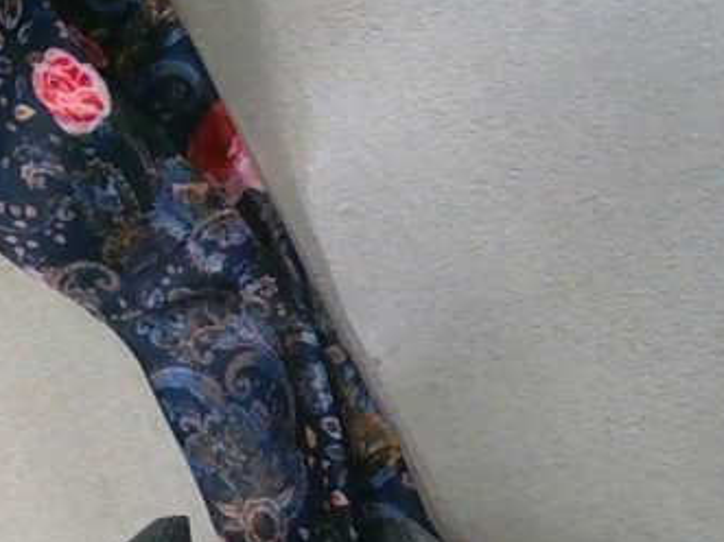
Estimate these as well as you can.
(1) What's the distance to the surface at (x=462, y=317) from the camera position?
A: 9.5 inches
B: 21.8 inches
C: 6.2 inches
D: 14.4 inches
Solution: C
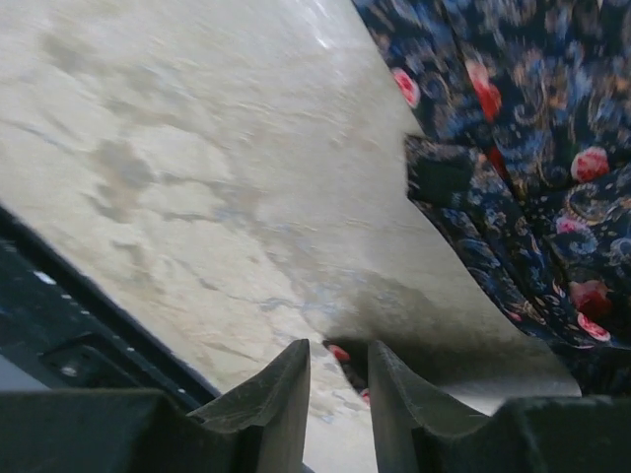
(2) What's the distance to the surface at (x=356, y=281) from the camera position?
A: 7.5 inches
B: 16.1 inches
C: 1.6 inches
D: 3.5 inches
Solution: A
